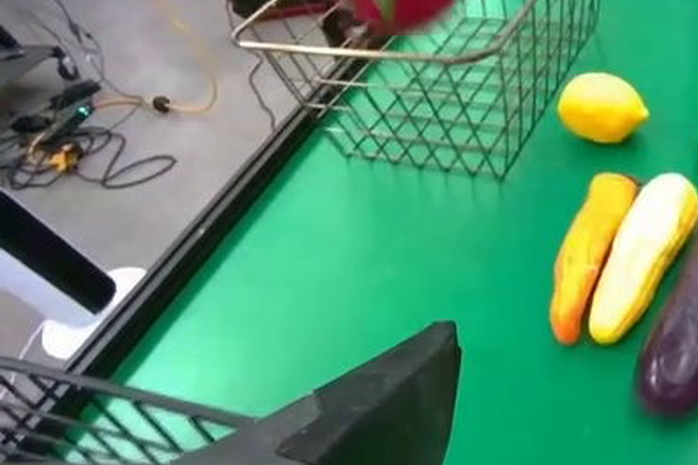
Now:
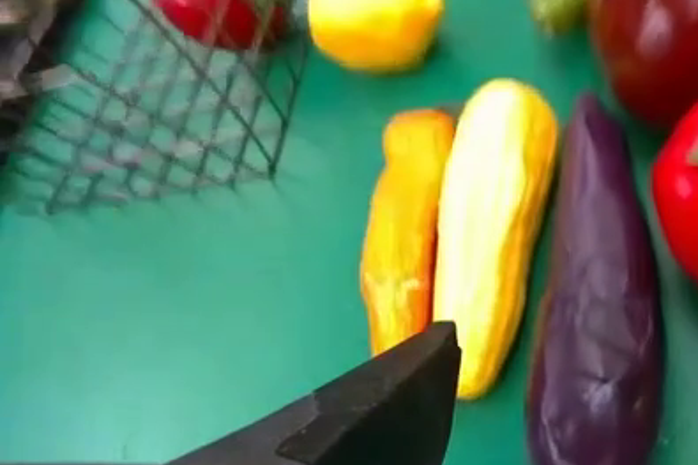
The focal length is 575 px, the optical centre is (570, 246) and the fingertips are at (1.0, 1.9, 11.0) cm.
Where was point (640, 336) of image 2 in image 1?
out of view
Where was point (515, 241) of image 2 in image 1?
[659, 263]
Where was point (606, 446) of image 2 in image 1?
[685, 378]
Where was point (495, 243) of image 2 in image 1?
[648, 261]
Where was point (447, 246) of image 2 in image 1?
[617, 254]
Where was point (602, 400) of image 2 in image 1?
[690, 354]
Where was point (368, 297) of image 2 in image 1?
[560, 268]
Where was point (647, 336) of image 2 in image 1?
out of view
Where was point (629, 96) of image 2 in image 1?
out of view
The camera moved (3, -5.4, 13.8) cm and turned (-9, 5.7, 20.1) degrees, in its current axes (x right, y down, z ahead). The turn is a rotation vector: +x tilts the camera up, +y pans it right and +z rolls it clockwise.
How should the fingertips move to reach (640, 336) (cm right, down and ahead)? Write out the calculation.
Same point in image 1: out of view, so can't triangulate
Depth ~ 17.2 cm
Right of the camera = (x - centre x) * depth / focal length = (640 - 570) * 17.2 / 575 = 2.1 cm
Down from the camera = (y - centre y) * depth / focal length = (336 - 246) * 17.2 / 575 = 2.7 cm
From the fingertips = (right, down, depth) - fingertips = (2.1, 2.7, 17.2) - (1.0, 1.9, 11.0) = (1.1, 0.8, 6.2) cm
Between the fingers? no
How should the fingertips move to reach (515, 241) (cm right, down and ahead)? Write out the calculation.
Same point in image 1: (659, 263)
Lens distortion: small
With the camera's turn undone = (659, 263) rotated by (9, -5.7, -20.1) degrees = (588, 152)
Parallax in y = 152 - 241 = -89 px
Pixels from centre = 152 - 246 = -94 px
Depth = (focal length * move down - pixels from centre * move ahead) / parallax = (575 * (-5.4) - (-94) * 13.8) / (-89) = (-3105 - (-1297.2)) / (-89) = -1807.8 / (-89) = 20.3 cm
Right of the camera = (x - centre x) * depth / focal length = (515 - 570) * 20.3 / 575 = -1.9 cm
Down from the camera = (y - centre y) * depth / focal length = (241 - 246) * 20.3 / 575 = -0.2 cm
From the fingertips = (right, down, depth) - fingertips = (-1.9, -0.2, 20.3) - (1.0, 1.9, 11.0) = (-2.9, -2.1, 9.3) cm
Between the fingers? no
